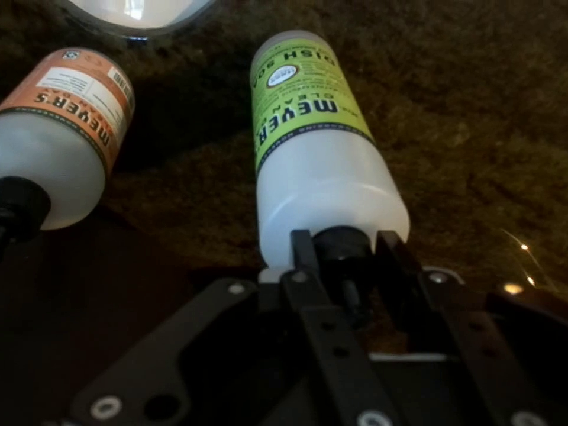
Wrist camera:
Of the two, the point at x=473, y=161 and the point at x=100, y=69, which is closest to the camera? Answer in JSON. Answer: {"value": "point at x=100, y=69"}
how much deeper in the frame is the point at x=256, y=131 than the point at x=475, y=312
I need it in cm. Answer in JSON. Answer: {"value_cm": 12.3}
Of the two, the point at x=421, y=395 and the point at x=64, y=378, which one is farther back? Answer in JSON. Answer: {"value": "point at x=64, y=378"}
